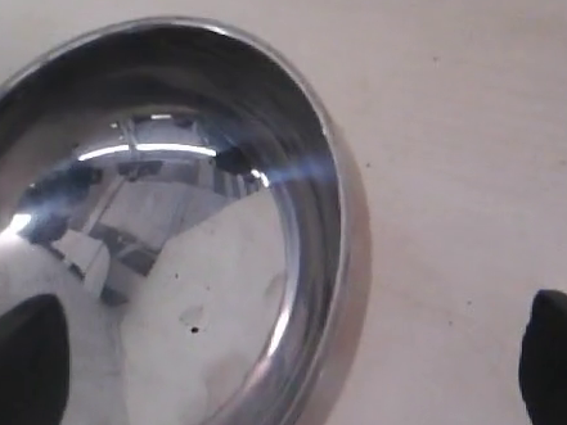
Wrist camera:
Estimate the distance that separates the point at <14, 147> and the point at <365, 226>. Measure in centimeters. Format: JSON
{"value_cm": 11}
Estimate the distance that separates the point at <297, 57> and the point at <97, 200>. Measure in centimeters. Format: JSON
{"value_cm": 9}
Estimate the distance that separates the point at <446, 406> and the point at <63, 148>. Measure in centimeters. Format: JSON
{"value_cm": 14}
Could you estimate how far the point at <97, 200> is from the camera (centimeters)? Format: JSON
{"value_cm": 22}
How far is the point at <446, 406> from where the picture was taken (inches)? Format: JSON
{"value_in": 7}
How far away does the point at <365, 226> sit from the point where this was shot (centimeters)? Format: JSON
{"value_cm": 20}
